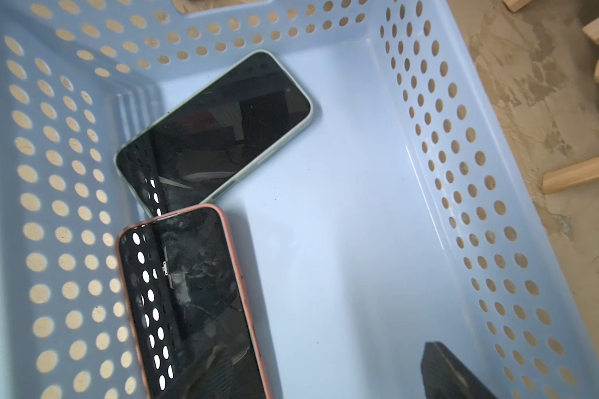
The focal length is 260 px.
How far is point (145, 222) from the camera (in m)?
0.186
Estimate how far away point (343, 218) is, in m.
0.211
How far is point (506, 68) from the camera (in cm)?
25.6
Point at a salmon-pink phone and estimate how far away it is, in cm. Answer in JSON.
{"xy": [176, 252], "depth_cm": 18.5}
